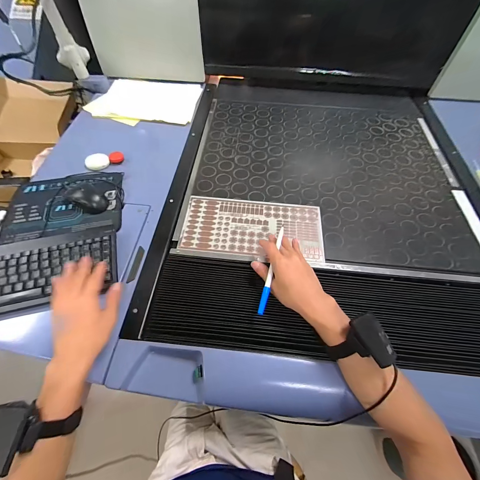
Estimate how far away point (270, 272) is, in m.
0.409
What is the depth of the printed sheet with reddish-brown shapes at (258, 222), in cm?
53.2
